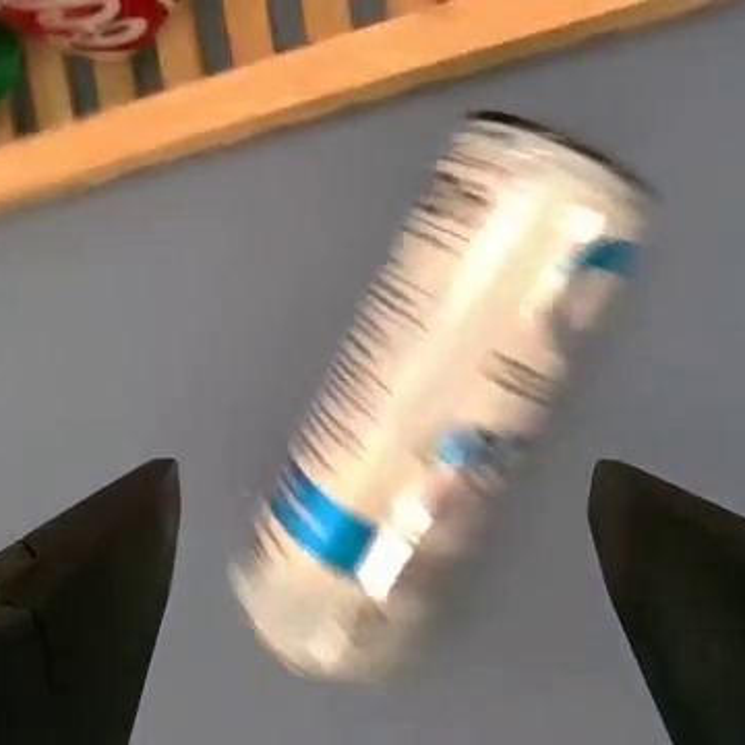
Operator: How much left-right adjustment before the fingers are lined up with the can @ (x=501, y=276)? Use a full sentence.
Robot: For the fingers to line up with the can @ (x=501, y=276), the hand should shift 3.1cm right.
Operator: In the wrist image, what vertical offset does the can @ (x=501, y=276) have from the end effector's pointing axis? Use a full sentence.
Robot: In tool coordinates, the vertical delta from the gripper's pointing axis to the can @ (x=501, y=276) is 2.2cm up.
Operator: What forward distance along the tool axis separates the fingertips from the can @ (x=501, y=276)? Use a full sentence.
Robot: Moving straight along its axis, the tool tip reaches the level of the can @ (x=501, y=276) after 6.5cm.
